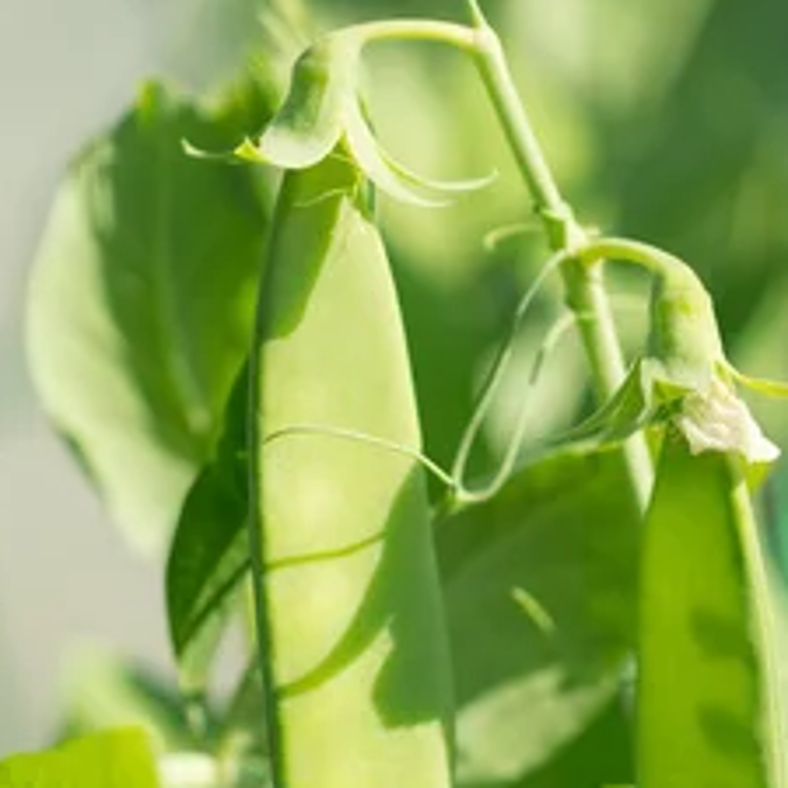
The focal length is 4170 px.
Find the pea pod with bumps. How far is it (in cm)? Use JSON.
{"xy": [341, 565], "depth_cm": 33.9}
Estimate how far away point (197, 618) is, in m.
0.363
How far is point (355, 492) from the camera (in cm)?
33.9
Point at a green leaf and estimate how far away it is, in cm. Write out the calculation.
Location: (145, 306)
Edge pixels: (131, 541), (162, 89)
Apparent size = sqrt((162 - 131)^2 + (541 - 89)^2) = 453 px
True size ≈ 4.2 cm
Distance = focal length * true size / apparent size = 4170 * 4.2 / 453 = 38.7 cm
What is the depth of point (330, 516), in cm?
33.9
